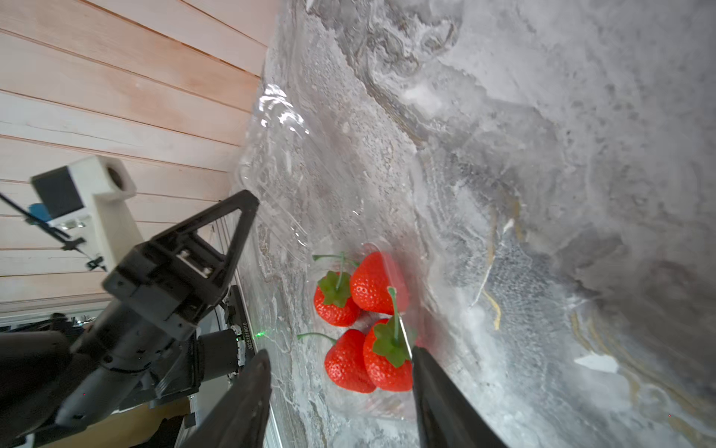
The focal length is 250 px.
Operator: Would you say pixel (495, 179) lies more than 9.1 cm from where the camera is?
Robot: Yes
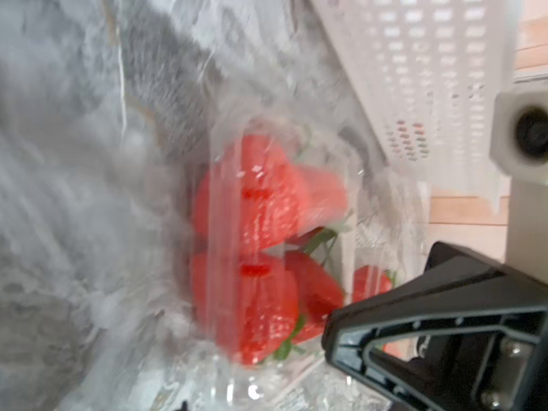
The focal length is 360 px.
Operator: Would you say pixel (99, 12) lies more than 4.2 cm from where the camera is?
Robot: Yes
